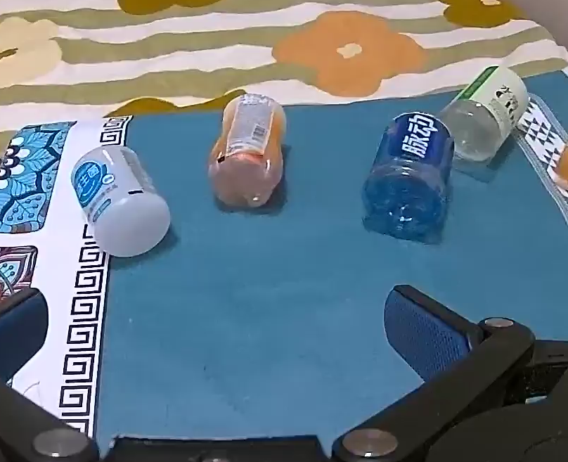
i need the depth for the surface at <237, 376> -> About 0.332 m from the camera.
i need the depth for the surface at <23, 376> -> About 0.321 m from the camera.
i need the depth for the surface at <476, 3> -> About 1.052 m from the camera.
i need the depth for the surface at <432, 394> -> About 0.075 m from the camera.
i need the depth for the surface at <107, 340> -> About 0.345 m from the camera.
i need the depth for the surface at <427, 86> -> About 0.850 m from the camera.
